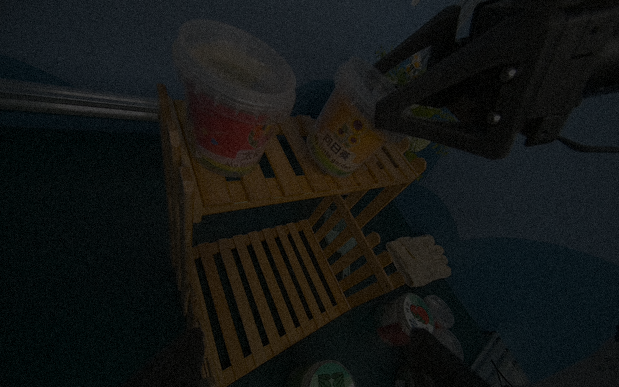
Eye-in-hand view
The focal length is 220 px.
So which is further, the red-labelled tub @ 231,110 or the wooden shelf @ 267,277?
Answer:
The wooden shelf
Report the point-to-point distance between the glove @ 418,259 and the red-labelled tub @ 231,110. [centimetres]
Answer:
Approx. 66 cm
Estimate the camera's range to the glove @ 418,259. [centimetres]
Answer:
Approx. 63 cm
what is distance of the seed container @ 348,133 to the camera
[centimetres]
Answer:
Approx. 16 cm
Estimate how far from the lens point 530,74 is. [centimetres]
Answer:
Approx. 9 cm
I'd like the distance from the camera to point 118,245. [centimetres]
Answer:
Approx. 34 cm
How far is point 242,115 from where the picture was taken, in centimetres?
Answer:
Approx. 12 cm
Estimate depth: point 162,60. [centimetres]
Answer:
Approx. 39 cm
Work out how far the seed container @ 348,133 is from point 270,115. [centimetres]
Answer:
Approx. 6 cm
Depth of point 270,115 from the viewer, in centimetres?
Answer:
Approx. 12 cm
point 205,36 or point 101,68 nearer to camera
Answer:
Point 205,36
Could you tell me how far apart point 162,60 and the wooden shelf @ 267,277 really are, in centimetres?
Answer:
Approx. 41 cm
